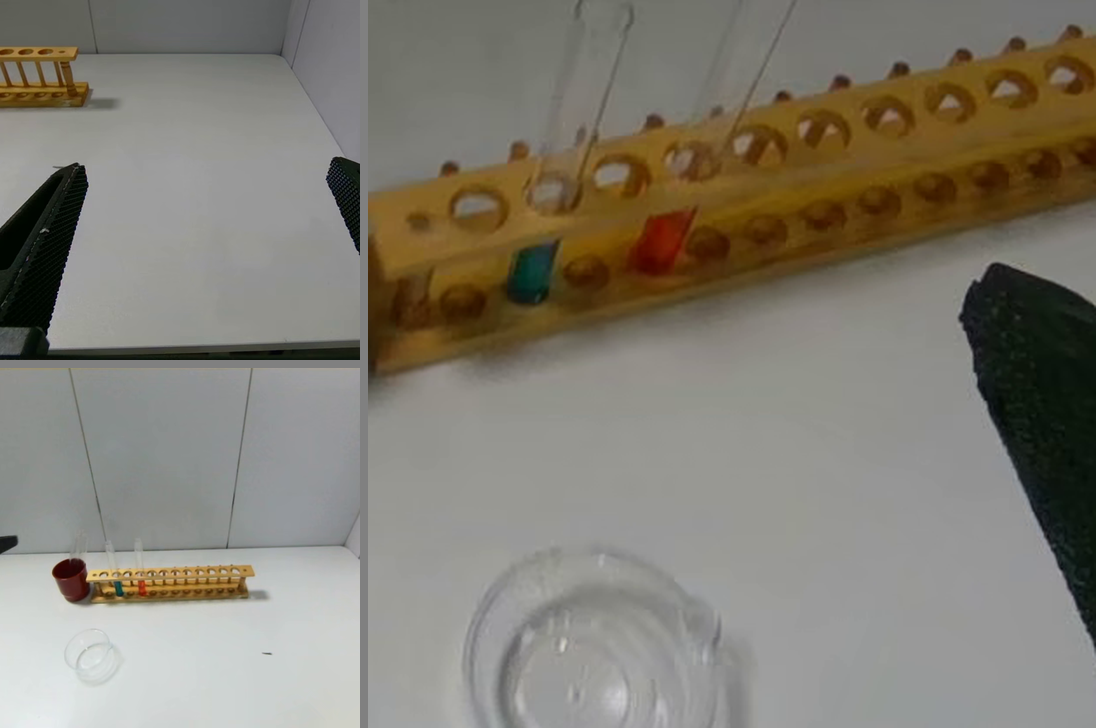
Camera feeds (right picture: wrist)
> Could you figure out which of point (657, 91) and the blue tube near (539, 242) is farther away?
point (657, 91)
> Guess how far point (456, 46) is from the lens. Use inches.
22.3
> How far off is the container near (600, 678) from whoever took this picture? Use inches.
17.1
> Distance of the red tube near (671, 228) from the lens? Use inches.
19.3
> What depth would a depth sensor at the camera report for point (643, 192)? Use inches.
17.4
> how far away is point (692, 429) from the camera in this shot
Use inches.
19.6
